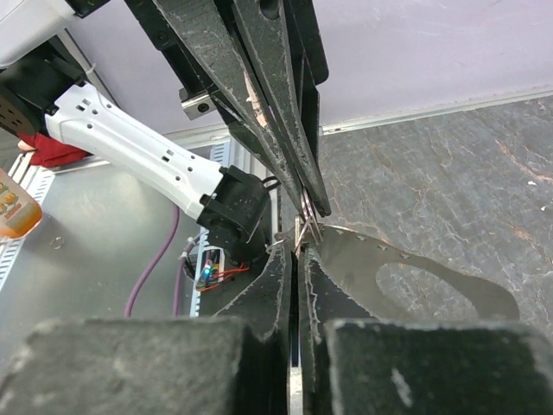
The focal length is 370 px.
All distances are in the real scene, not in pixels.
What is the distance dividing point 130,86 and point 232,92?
2.114 ft

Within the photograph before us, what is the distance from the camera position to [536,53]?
2.117 feet

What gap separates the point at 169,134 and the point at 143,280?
0.339 metres

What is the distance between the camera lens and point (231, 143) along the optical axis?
729mm

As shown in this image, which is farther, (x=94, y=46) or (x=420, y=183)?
(x=94, y=46)

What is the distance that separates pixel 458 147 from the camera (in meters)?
0.598

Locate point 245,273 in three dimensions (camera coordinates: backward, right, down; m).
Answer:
(-0.538, -0.043, 0.095)

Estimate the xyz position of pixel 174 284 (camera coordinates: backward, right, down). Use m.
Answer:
(-0.562, -0.150, 0.113)

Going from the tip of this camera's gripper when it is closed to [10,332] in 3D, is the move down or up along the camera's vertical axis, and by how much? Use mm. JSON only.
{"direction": "down", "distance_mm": 169}

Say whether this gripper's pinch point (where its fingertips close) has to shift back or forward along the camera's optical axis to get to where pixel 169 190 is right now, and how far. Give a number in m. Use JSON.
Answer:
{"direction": "forward", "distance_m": 0.291}

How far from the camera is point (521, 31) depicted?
614 millimetres

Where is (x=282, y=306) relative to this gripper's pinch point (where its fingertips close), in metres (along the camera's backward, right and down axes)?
(0.064, -0.007, 0.005)

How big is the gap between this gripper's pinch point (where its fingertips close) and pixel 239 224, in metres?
0.298

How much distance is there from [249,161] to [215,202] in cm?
26.2

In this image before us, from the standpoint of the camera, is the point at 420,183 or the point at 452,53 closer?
the point at 420,183

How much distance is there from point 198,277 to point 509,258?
0.430 m

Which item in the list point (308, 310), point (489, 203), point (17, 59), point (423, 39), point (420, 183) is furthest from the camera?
point (423, 39)

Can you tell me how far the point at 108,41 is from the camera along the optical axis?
2.093 ft

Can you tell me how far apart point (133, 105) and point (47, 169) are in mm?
244

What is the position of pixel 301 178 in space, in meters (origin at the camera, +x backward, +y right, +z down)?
(-0.147, 0.010, -0.011)

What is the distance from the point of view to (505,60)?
2.154 ft

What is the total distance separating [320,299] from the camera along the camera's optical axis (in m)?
0.088

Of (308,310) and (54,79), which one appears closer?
(308,310)

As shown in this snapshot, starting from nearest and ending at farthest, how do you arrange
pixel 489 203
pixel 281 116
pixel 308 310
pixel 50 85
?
pixel 308 310, pixel 281 116, pixel 50 85, pixel 489 203

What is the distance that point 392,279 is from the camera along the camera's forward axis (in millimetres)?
488

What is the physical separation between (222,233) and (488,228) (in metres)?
0.361

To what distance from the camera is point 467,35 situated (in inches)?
24.55
